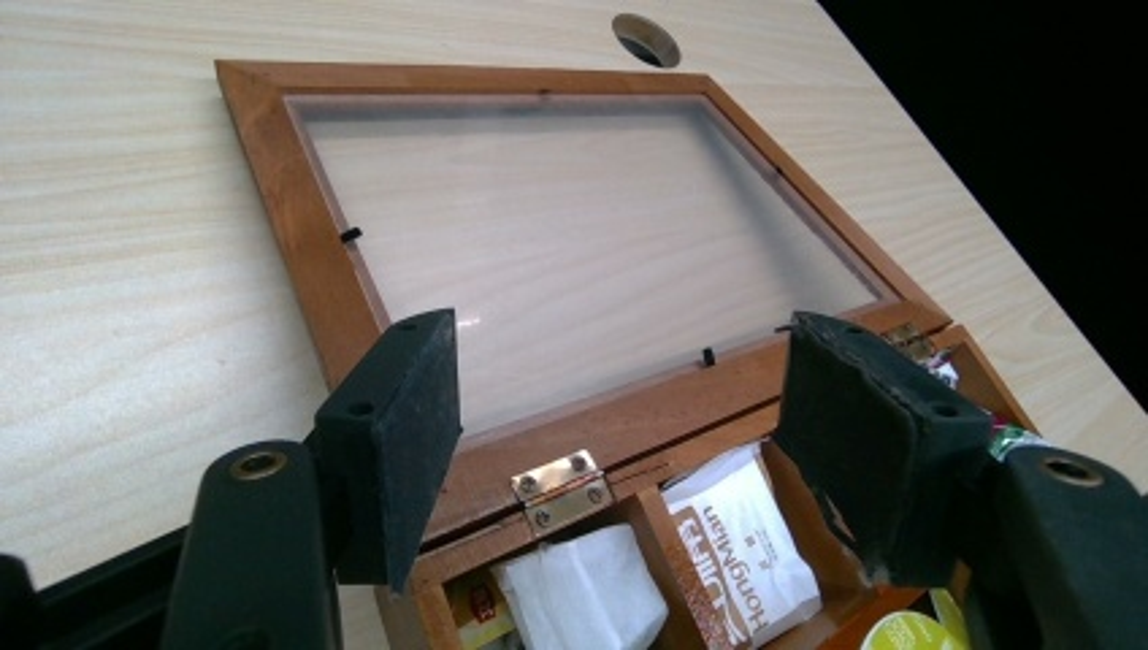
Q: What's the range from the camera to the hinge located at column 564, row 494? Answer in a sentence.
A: In camera coordinates, the hinge located at column 564, row 494 has a depth of 0.15 metres.
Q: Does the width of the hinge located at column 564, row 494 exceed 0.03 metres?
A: No
